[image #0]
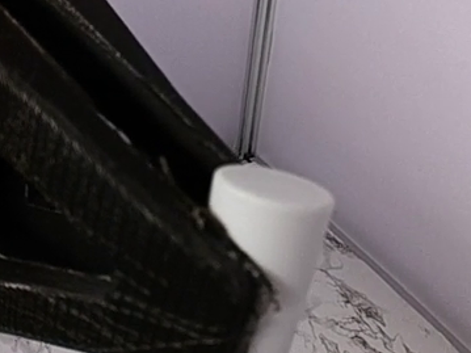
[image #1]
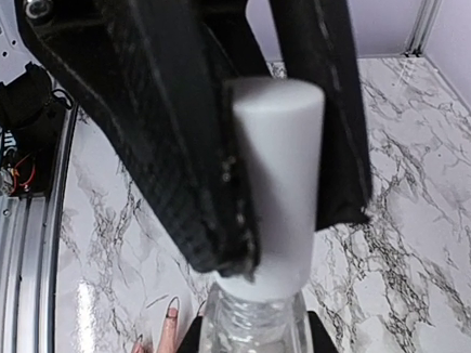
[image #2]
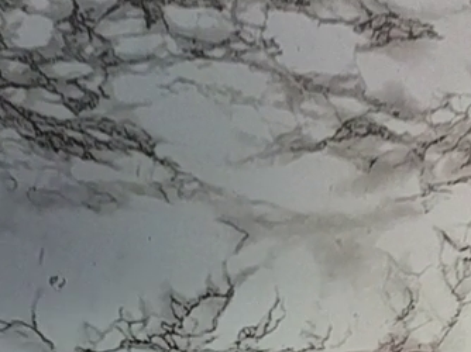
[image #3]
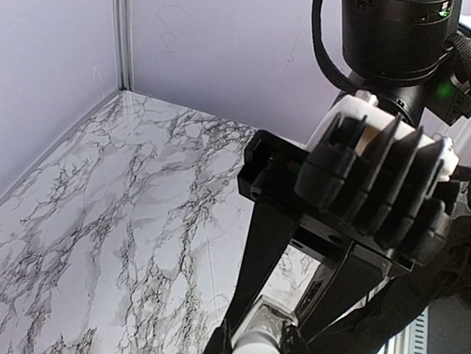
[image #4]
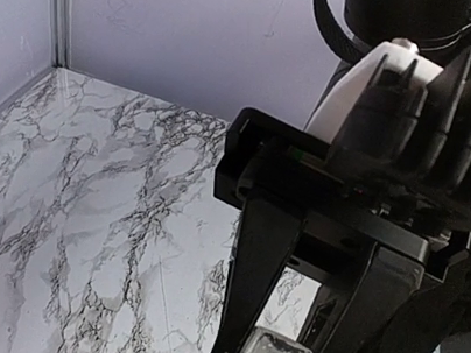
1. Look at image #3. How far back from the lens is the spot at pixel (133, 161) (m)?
0.632m
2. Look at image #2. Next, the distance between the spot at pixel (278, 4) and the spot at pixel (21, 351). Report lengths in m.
0.231m
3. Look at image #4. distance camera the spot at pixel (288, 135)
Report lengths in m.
0.138m
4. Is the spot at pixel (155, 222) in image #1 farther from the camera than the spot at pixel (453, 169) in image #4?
yes
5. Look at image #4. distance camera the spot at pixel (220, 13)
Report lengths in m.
0.673m
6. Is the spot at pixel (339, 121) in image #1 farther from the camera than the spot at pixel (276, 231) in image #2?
no
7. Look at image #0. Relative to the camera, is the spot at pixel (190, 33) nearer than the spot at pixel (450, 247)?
no
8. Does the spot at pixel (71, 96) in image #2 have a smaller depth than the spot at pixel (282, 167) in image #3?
no
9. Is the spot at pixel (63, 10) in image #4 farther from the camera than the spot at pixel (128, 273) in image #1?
yes
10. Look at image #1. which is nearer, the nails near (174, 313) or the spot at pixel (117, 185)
the nails near (174, 313)
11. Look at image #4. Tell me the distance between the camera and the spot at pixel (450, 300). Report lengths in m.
0.467m
